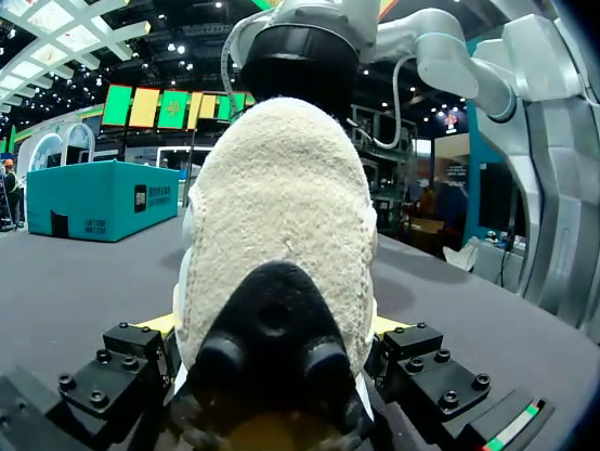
Point x=191, y=321 and point x=130, y=308: which one is nearer to the camera? Tell me briefly.
Point x=191, y=321 is closer.
Tell me how far into the scene point x=405, y=82 sits, measured from the camera. Tell me briefly.
Maybe 407.3 cm.
What's the distance to point x=184, y=340 from the camera position? Tell me briefly.
It's 6.1 cm away.
the depth at point x=234, y=246? Tell me briefly.
6.6 cm, roughly.
Can you tell how far point x=424, y=299 is from the camera? Tell me briefly.
Maybe 21.8 cm.
distance from point x=191, y=321 to point x=424, y=299? Tell me briefly.
Around 23.9 cm, point to point.
From where this photo was taken, how far away is point x=180, y=112? Tell me briefly.
Maybe 451.0 cm.
Find the distance between point x=405, y=82 and point x=234, y=246. Tell me briefly.
Approximately 571.2 cm.
